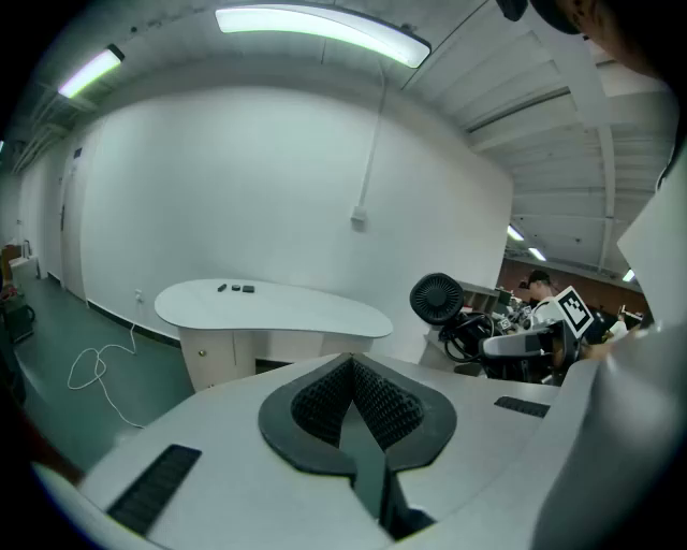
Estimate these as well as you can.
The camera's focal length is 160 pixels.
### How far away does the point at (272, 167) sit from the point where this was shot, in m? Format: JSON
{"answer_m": 0.891}

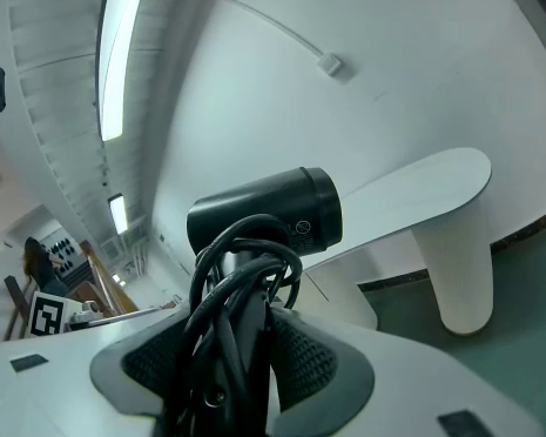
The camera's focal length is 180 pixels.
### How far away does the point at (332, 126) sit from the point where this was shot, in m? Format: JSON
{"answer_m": 0.889}

